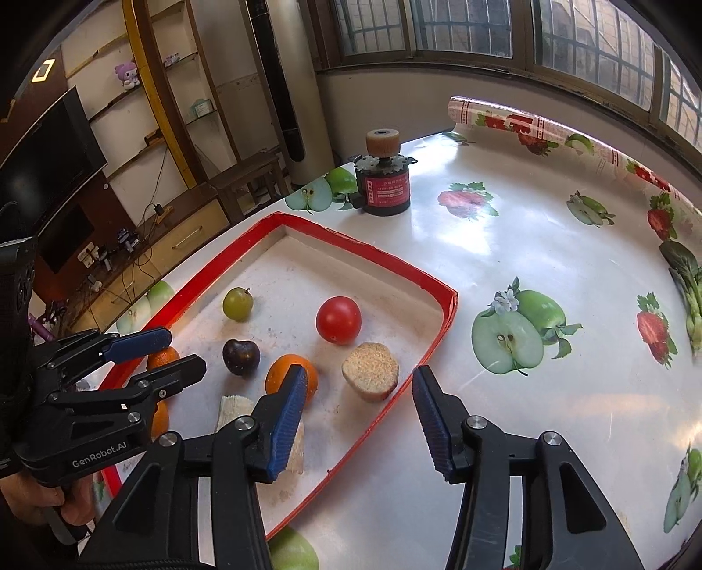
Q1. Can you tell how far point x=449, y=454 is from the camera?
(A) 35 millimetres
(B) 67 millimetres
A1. B

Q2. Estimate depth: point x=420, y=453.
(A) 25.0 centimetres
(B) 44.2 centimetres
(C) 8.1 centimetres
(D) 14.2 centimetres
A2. D

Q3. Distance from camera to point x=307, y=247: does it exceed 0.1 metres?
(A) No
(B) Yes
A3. B

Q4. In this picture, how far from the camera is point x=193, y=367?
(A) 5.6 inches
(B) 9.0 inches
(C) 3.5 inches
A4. A

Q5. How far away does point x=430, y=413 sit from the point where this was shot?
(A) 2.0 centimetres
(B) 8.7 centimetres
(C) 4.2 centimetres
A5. B

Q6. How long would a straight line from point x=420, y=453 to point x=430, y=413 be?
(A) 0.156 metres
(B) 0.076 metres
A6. B

